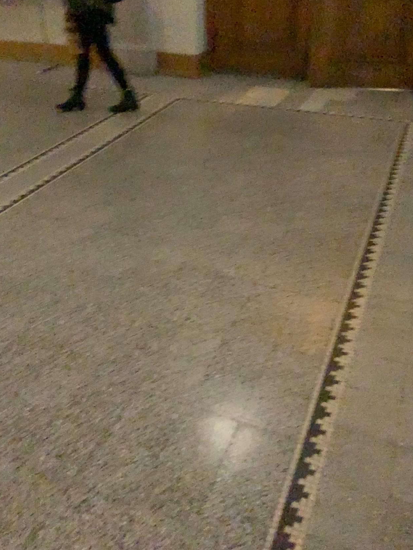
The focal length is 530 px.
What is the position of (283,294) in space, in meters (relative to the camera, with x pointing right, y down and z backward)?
(0.36, 0.09, -2.42)

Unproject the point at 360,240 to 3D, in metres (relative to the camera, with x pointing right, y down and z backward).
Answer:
(0.83, -0.19, -2.82)

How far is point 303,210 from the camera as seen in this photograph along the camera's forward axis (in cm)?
313

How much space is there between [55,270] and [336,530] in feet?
5.73

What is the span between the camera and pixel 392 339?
2157mm

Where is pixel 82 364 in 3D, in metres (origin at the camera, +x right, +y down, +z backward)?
(-0.48, 0.35, -2.06)

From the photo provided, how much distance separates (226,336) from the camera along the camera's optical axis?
2.18 meters

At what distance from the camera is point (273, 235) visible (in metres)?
2.89

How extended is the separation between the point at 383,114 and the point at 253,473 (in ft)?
12.9

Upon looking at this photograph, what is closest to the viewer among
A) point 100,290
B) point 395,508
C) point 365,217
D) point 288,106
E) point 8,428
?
point 395,508

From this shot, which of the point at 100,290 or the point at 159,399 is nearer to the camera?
the point at 159,399

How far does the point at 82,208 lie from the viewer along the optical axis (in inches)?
125

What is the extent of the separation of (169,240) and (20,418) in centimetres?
130

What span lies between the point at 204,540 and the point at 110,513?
29 cm

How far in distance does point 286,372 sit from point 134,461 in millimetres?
661

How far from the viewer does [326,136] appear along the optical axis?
4175 mm

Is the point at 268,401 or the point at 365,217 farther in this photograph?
the point at 365,217

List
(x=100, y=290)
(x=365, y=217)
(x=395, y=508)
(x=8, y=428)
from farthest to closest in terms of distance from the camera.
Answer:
(x=365, y=217)
(x=100, y=290)
(x=8, y=428)
(x=395, y=508)

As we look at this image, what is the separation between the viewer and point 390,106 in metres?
4.89

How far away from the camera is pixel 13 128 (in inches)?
173

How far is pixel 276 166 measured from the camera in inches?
145

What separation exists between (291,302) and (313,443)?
30.4 inches

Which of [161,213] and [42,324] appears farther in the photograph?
[161,213]
